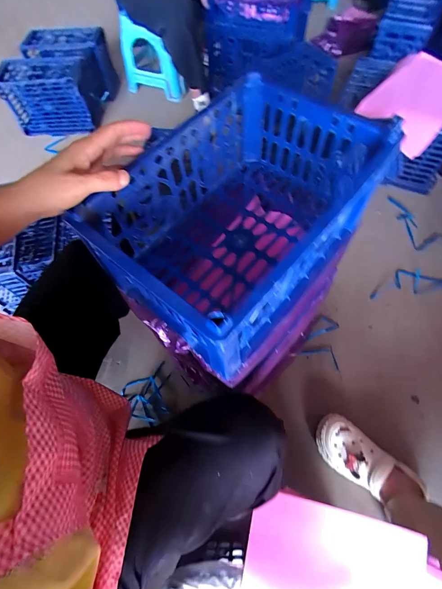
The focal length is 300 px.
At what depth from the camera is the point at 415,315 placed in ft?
2.854

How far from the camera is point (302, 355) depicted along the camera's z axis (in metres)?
0.837

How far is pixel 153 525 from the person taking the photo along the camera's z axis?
1.182ft

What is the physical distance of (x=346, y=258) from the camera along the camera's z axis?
917 mm

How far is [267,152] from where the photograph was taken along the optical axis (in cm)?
49.0

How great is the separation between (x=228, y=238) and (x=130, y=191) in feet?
0.524

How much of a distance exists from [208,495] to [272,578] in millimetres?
198

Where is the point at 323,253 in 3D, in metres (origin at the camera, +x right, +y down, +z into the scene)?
(0.153, -0.061, 0.446)

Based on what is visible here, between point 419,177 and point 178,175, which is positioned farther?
point 419,177

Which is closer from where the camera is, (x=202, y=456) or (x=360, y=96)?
(x=202, y=456)

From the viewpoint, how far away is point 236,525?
66.7 cm

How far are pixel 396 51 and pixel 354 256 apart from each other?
637mm

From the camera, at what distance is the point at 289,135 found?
45.1cm

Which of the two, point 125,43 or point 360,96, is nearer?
point 360,96

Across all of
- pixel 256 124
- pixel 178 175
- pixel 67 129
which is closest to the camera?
pixel 178 175

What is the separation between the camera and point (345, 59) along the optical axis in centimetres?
123.0

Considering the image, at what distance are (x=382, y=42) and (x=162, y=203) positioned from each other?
3.205ft

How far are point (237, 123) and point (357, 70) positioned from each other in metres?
0.773

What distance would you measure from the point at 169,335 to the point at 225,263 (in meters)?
0.131

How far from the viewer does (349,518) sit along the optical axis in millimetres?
436

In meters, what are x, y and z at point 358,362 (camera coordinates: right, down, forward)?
(0.386, 0.190, 0.841)

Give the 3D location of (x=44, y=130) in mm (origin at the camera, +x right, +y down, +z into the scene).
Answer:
(-779, -723, 1314)

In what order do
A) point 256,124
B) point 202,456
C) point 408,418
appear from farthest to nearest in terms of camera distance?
point 408,418
point 256,124
point 202,456
